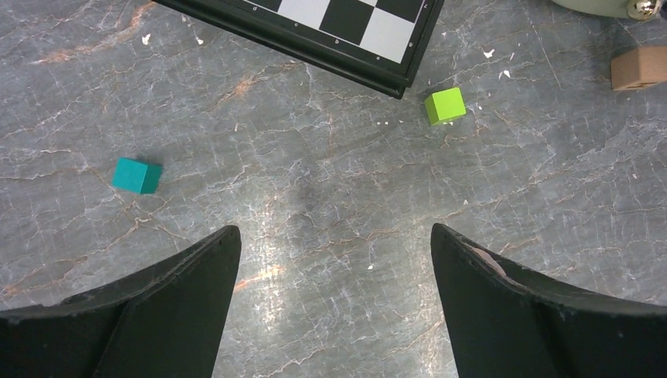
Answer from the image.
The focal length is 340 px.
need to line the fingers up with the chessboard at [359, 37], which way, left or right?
right
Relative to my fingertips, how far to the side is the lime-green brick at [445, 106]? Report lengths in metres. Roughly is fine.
right: 0.09
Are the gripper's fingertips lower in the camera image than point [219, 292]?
no
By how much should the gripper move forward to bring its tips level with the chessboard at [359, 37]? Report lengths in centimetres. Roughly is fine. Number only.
19
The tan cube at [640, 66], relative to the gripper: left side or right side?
right
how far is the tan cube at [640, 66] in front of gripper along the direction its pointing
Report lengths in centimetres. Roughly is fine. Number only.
19
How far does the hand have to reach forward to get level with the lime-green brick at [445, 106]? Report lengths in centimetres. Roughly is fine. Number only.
16
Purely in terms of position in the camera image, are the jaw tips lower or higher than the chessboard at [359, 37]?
lower
